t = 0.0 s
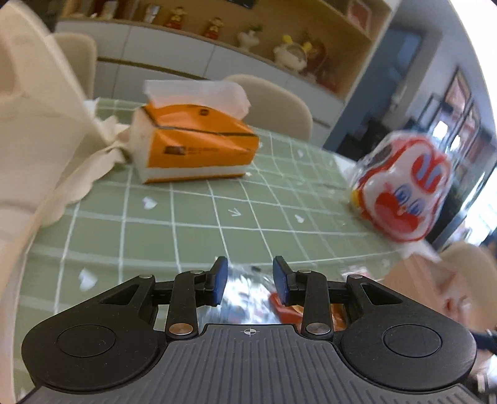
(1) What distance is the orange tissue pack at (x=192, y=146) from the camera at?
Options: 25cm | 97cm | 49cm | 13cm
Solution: 25cm
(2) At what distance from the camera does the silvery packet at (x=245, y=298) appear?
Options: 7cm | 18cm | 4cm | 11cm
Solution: 18cm
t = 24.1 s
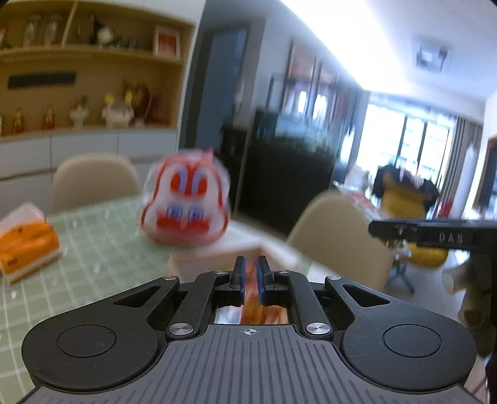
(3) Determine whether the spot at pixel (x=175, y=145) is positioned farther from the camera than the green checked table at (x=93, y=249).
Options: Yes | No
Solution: Yes
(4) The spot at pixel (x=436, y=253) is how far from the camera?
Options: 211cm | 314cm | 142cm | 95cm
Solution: 142cm
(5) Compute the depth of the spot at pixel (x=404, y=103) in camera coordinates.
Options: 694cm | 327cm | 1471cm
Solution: 327cm
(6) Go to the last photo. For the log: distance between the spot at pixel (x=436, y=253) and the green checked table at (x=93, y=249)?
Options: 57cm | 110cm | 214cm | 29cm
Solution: 214cm
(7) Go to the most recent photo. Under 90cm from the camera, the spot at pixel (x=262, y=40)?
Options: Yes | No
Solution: No
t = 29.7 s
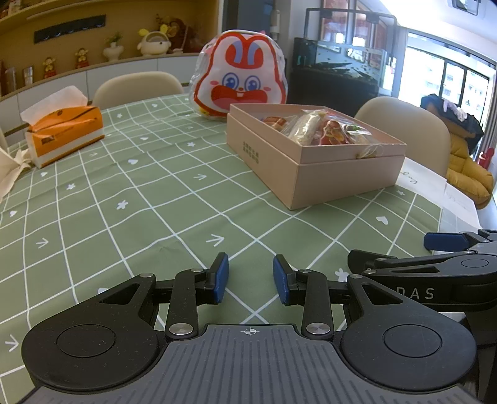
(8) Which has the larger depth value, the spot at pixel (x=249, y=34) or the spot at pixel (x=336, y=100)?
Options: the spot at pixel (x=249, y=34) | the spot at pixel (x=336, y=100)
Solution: the spot at pixel (x=336, y=100)
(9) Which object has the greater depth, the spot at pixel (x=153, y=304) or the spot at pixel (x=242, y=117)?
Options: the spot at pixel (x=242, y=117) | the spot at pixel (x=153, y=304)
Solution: the spot at pixel (x=242, y=117)
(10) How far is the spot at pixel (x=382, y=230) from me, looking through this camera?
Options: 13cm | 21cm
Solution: 21cm
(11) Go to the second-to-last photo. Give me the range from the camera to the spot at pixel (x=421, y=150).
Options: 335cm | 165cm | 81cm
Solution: 335cm
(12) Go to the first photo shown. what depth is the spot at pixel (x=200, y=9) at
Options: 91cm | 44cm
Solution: 91cm
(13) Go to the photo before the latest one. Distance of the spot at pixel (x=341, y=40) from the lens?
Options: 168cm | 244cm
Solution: 244cm
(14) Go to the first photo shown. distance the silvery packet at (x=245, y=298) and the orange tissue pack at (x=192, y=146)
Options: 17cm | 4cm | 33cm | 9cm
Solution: 17cm
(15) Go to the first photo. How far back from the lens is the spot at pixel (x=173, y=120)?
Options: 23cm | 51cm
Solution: 23cm
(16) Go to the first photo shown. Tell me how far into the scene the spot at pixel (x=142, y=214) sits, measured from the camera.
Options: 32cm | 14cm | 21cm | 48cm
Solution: 21cm
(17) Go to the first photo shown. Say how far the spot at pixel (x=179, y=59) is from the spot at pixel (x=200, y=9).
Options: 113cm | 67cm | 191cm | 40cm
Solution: 40cm
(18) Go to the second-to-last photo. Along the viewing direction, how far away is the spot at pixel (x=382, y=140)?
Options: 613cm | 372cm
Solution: 372cm
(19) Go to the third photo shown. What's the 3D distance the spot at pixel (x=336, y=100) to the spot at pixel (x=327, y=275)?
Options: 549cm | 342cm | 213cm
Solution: 213cm
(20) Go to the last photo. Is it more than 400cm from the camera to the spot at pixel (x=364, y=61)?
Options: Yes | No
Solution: No
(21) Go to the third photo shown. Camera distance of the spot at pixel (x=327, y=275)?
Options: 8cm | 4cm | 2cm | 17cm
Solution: 17cm
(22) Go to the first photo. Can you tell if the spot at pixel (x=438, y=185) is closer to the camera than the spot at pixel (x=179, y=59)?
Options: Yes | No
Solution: Yes
